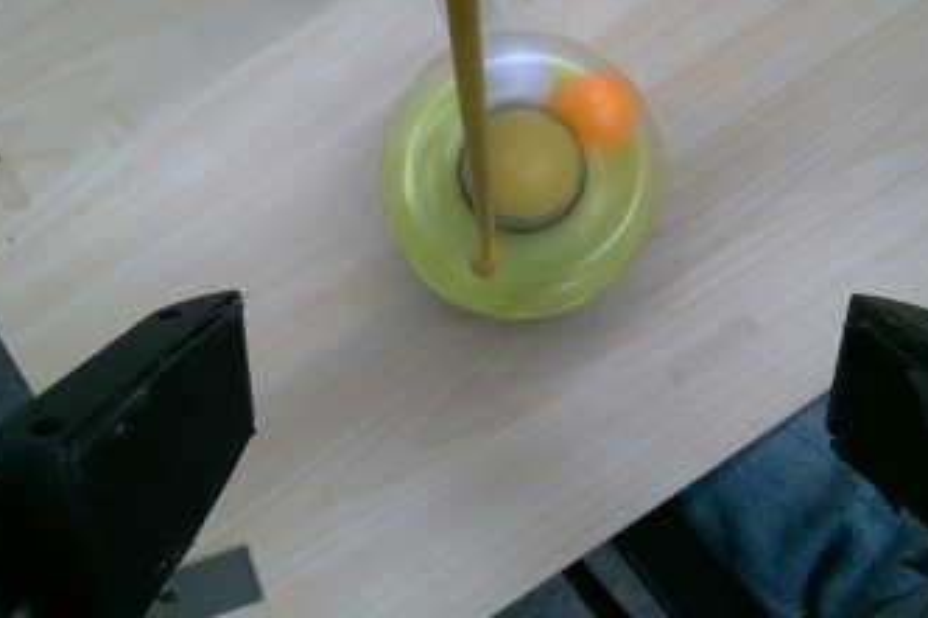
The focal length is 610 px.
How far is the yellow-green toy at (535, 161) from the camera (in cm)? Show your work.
Real size ~ 3.5 cm
Opposite edges: (535, 107), (535, 227)
Apparent size = 227 - 107 = 120 px
Depth = focal length * real size / apparent size = 610 * 3.5 / 120 = 17.8 cm
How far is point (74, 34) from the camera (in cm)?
23.5
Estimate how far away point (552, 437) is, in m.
0.229
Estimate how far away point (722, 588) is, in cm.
34.2
